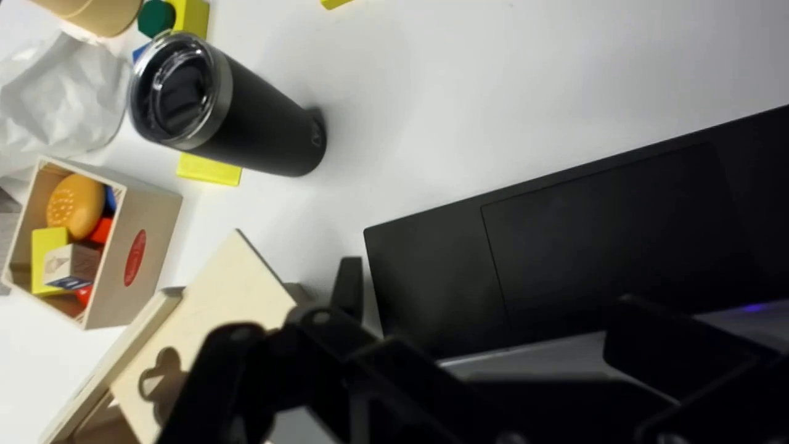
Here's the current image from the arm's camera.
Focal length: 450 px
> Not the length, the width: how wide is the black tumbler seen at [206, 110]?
About 2.5 in.
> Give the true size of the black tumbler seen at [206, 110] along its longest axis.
It's about 5.8 in long.
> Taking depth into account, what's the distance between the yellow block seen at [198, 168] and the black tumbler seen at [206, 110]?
I'd say 6.9 in.
